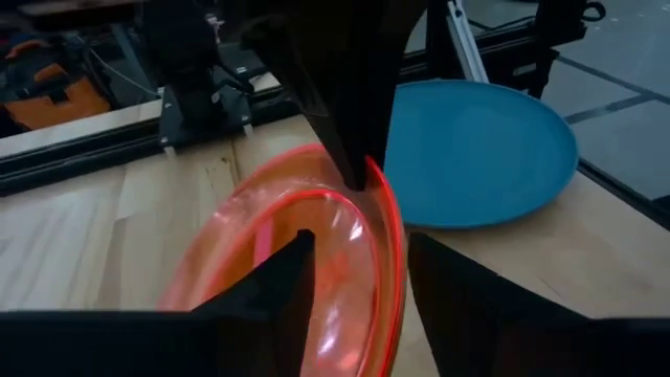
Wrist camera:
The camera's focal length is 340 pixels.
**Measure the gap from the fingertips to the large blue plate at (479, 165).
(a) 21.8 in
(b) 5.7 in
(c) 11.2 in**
c

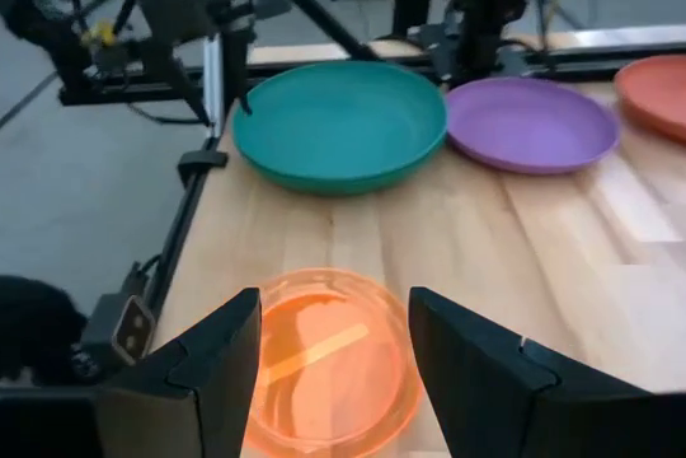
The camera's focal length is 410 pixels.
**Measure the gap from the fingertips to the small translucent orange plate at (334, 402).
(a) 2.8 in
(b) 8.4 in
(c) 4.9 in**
b

